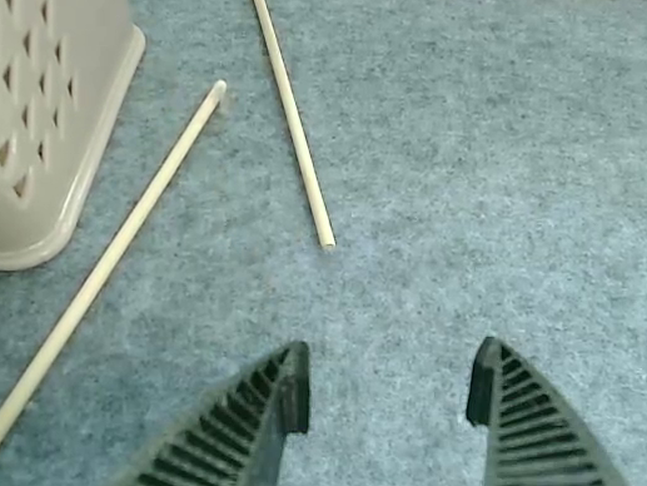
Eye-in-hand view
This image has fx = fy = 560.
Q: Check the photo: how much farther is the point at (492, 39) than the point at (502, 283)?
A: That's about 8.7 cm.
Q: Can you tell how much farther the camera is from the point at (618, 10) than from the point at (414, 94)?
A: Around 5.3 cm deeper.
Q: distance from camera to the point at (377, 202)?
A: It's 23.7 cm away.
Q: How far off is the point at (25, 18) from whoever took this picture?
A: 17.6 cm, roughly.
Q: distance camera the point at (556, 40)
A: It's roughly 30.8 cm from the lens.
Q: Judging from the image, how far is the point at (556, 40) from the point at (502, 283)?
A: approx 16.7 cm
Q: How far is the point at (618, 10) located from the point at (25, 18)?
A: About 31.4 cm, straight-line.
